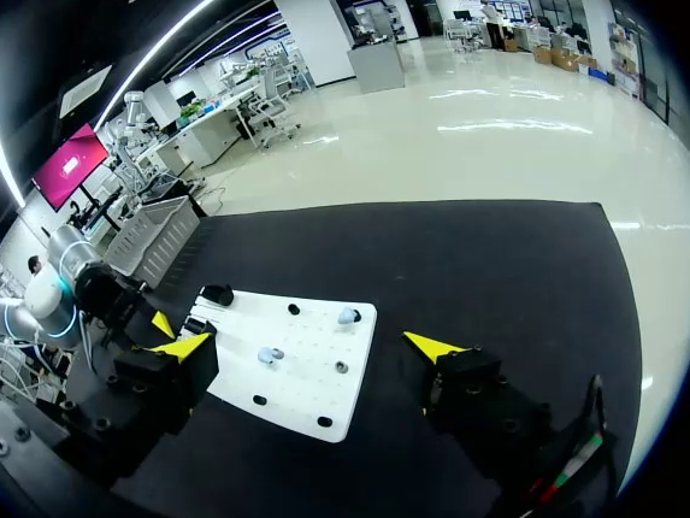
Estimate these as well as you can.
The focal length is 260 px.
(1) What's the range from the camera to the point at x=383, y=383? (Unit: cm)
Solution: It's about 23.3 cm away.
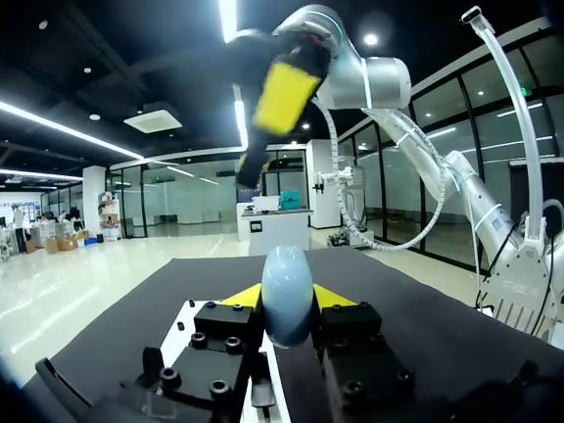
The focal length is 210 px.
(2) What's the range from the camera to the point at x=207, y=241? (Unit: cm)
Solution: It's about 405.8 cm away.
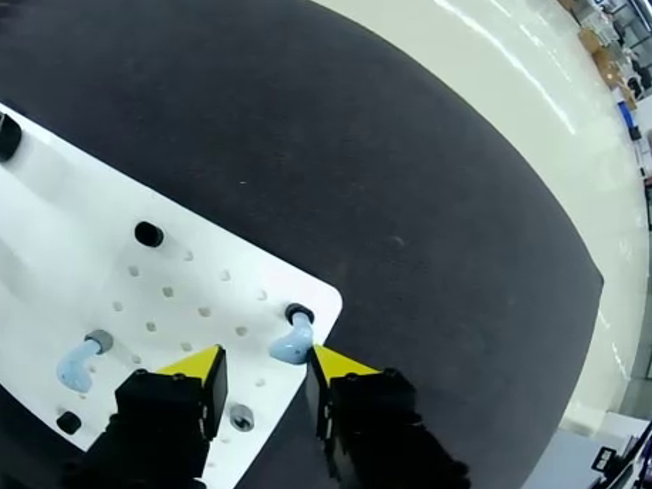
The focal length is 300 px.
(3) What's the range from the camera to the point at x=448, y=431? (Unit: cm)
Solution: It's about 17.8 cm away.
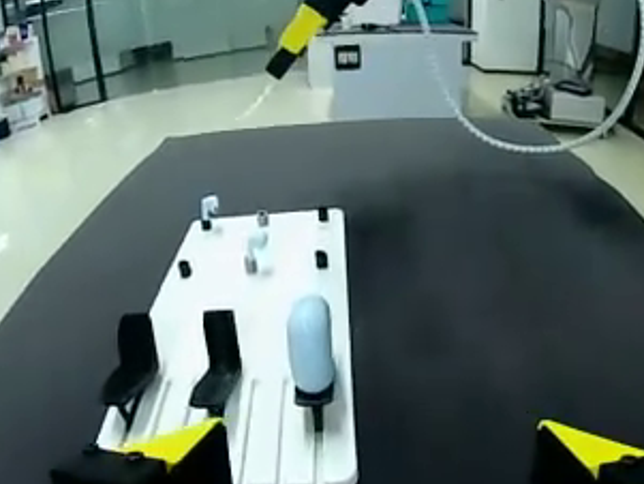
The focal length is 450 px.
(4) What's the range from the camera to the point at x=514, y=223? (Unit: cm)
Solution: It's about 41.7 cm away.
